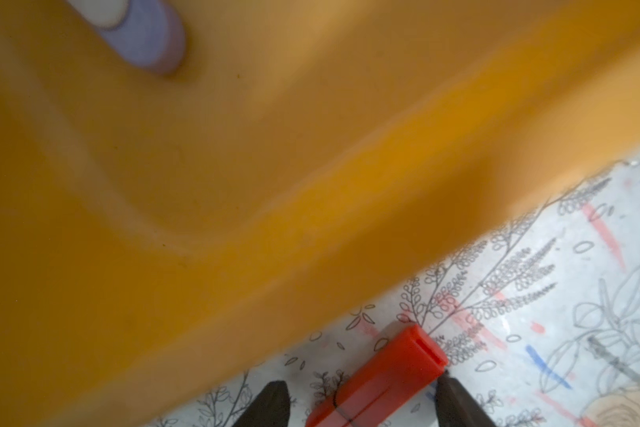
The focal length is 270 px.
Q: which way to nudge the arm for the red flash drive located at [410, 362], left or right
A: To center on the red flash drive located at [410, 362], the arm must translate right.
